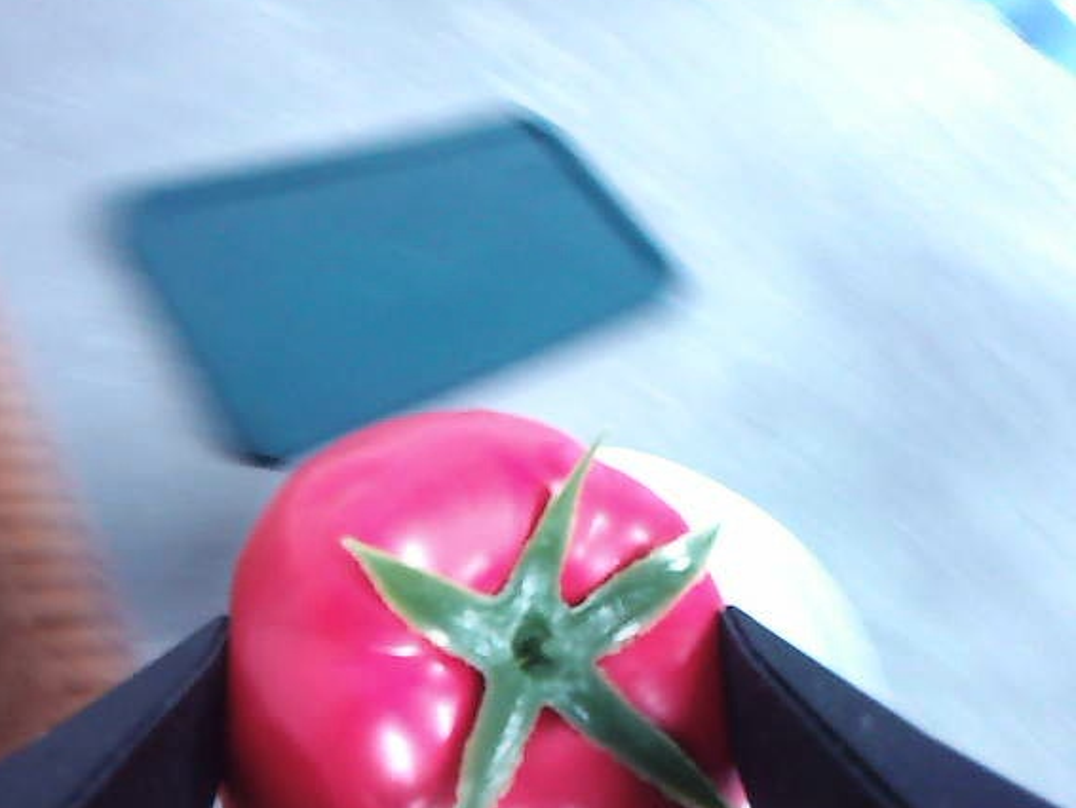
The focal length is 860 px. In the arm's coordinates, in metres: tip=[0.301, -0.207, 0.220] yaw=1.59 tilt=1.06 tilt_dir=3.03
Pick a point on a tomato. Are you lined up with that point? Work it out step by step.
Tomato: pixel (356, 711)
Spot straight below the gripper: (489, 636)
Offset right in the picture: about -0.019 m
Offset up in the picture: about -0.021 m
Picture right, in the arm's axes = (cos(yaw), sin(yaw)) = (cos(1.59), sin(1.59)) = (-0.019, 1.000)
Picture up, in the arm's axes = (-sin(yaw), cos(yaw)) = (-1.000, -0.019)
Move = offset right * picture right + offset up * picture up = -0.019 * (-0.019, 1.000) + (-0.021) * (-1.000, -0.019) = (0.021, -0.019) m
Goal = tip + move = (0.301, -0.207) + (0.021, -0.019) = (0.322, -0.226) m
Distance to move = sqrt(0.021^2 + (-0.019)^2) = 0.028 m
Lined up (within 0.02 m)? 0.028 >= 0.02, so no
